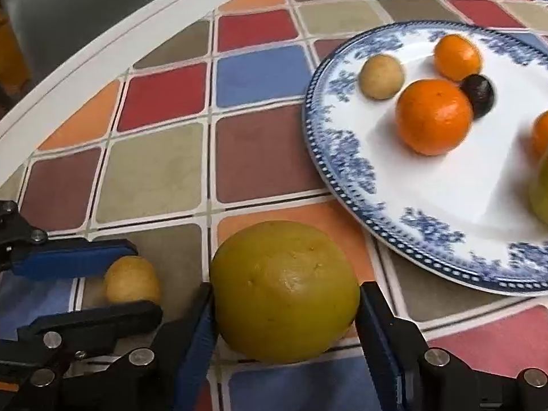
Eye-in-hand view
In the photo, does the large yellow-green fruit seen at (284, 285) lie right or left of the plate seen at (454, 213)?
left
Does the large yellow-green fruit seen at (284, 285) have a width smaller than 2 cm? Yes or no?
no
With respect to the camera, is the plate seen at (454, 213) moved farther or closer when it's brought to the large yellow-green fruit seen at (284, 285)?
closer
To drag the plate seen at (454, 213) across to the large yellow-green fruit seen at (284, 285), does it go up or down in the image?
down
